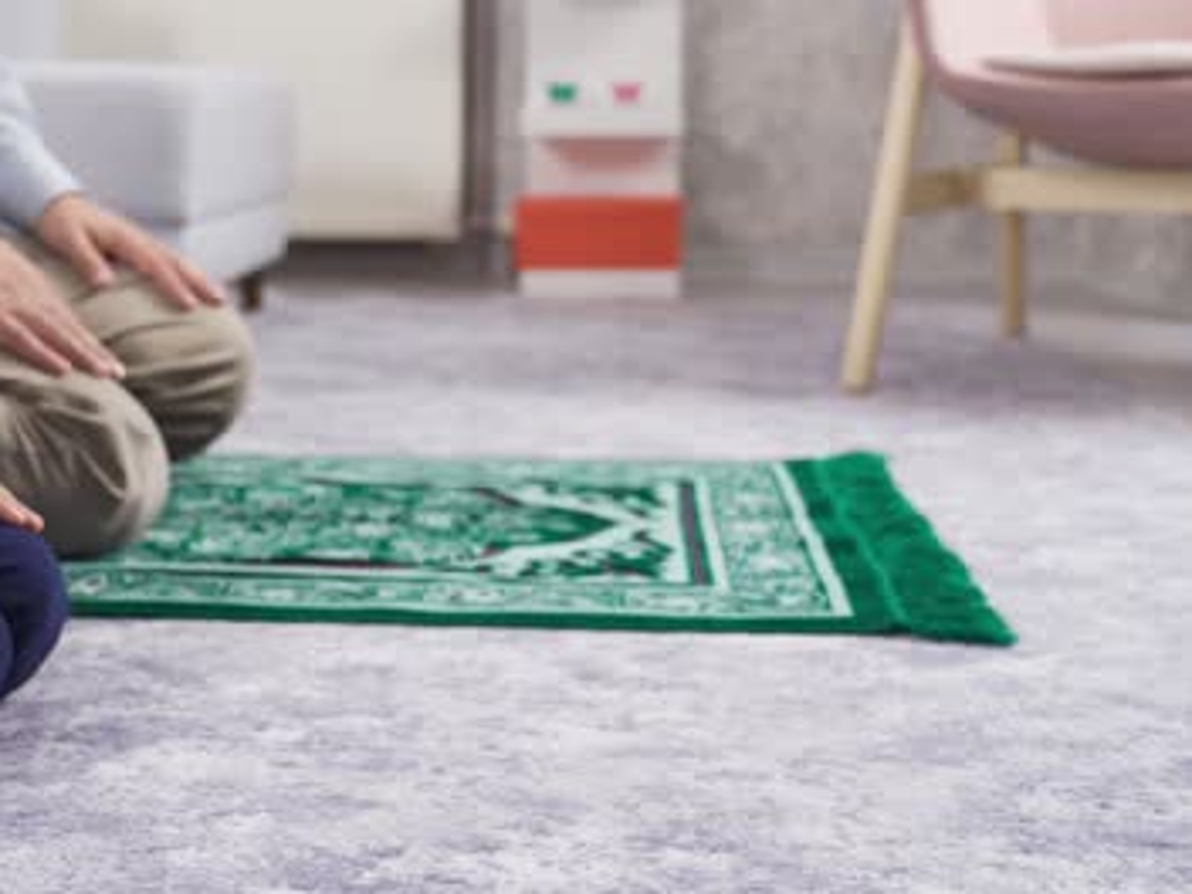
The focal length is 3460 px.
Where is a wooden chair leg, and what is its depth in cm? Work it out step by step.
Location: (885, 218)
Opposite edges: (858, 391), (909, 25)
Apparent size = √((909 − 858)² + (391 − 25)²) = 370 px
True size ≈ 44.2 cm
Depth = focal length × true size ÷ apparent size = 3460 × 44.2 ÷ 370 = 413.3 cm
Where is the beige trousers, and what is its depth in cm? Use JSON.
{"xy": [35, 408], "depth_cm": 304.1}
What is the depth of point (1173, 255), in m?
5.402
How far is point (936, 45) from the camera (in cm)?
406.6
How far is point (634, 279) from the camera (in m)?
5.387
